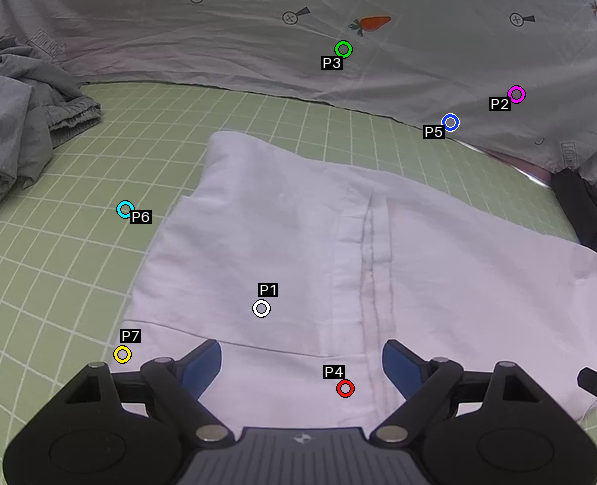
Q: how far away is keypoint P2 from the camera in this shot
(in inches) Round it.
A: 17in
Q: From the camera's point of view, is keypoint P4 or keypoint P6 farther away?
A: Keypoint P6
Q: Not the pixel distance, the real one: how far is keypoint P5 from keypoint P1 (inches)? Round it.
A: 21in
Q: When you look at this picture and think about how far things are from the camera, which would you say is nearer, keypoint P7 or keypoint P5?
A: Keypoint P7
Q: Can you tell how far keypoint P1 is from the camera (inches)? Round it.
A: 8in
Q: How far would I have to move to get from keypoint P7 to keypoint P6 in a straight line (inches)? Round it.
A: 7in
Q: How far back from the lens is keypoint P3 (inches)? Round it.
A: 19in
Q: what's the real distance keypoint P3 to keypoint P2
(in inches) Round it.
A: 14in
